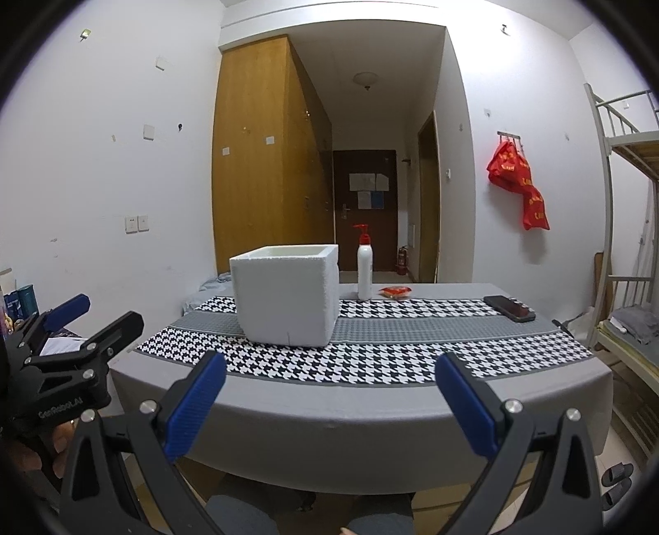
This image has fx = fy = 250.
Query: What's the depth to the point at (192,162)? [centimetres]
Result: About 141.5 centimetres.
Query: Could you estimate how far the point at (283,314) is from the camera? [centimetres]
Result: About 42.5 centimetres.
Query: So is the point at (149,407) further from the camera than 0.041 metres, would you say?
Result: Yes.
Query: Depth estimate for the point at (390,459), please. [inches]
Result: About 10.3 inches.
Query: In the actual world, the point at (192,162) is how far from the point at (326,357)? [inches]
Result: About 65.5 inches.
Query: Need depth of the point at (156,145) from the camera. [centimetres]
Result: About 104.2 centimetres.
